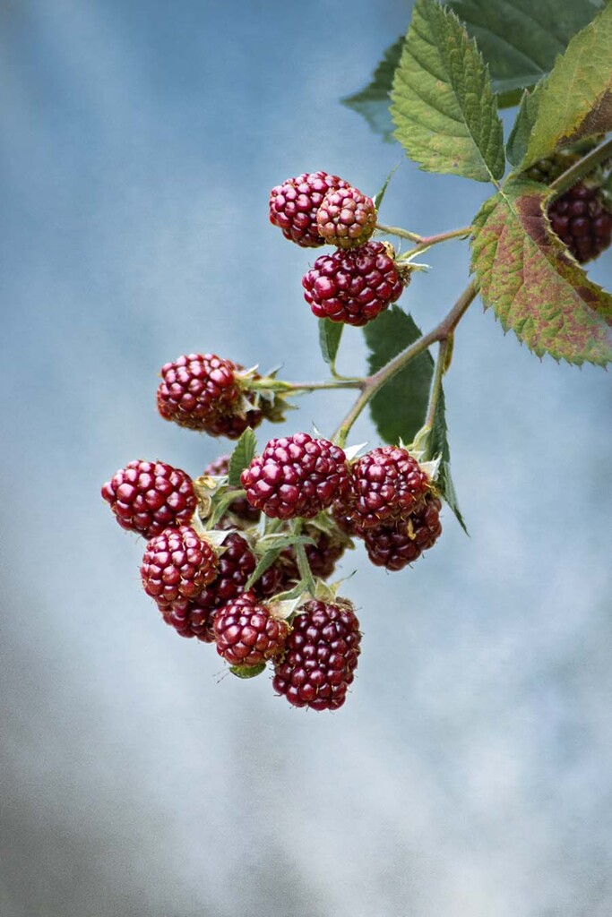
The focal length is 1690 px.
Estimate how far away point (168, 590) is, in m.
0.305
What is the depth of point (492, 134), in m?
0.307
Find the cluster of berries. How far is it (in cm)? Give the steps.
Position in the image: (281, 487)
Endpoints: (249, 674), (330, 175)
Size in the image = sqrt((330 - 249)^2 + (674 - 175)^2) = 506 px
Actual size ≈ 9.4 cm
Distance from the camera = focal length * actual size / size in the image = 1690 * 9.4 / 506 = 31.4 cm
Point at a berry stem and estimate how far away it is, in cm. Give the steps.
Position in the image: (407, 357)
Endpoints: (333, 436), (476, 290)
Size in the image = sqrt((476 - 333)^2 + (436 - 290)^2) = 204 px
Actual size ≈ 3.9 cm
Distance from the camera = focal length * actual size / size in the image = 1690 * 3.9 / 204 = 32.3 cm
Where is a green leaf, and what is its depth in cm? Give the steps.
Position in the image: (445, 463)
Endpoints: (440, 393), (465, 533)
Size in the image = sqrt((465 - 440)^2 + (533 - 393)^2) = 142 px
Actual size ≈ 2.7 cm
Distance from the camera = focal length * actual size / size in the image = 1690 * 2.7 / 142 = 32.1 cm
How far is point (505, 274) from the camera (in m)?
0.302
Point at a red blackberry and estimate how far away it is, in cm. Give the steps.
Position in the image: (319, 655)
Endpoints: (303, 706), (338, 600)
Size in the image = sqrt((338 - 303)^2 + (706 - 600)^2) = 112 px
Actual size ≈ 2.1 cm
Distance from the camera = focal length * actual size / size in the image = 1690 * 2.1 / 112 = 31.7 cm
